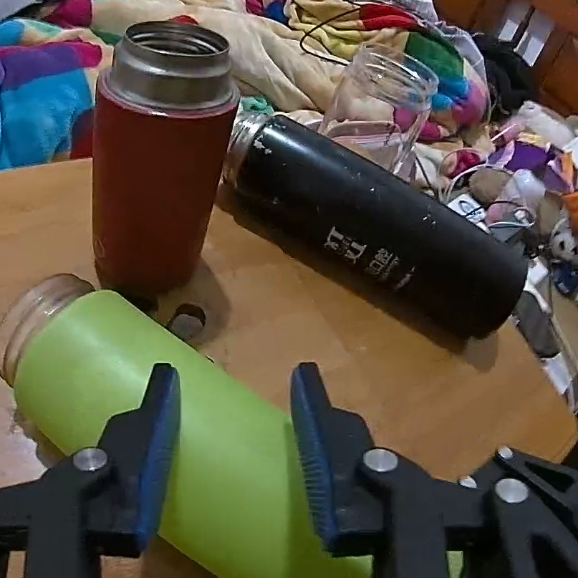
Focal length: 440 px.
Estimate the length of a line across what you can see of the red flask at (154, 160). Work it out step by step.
Actual span ≈ 5.9 cm
Edge pixels: (92, 145), (221, 177)
Apparent span = sqrt((221 - 92)^2 + (177 - 145)^2) = 133 px
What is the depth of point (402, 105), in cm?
26.7
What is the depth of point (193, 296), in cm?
23.9
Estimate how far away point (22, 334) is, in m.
0.143
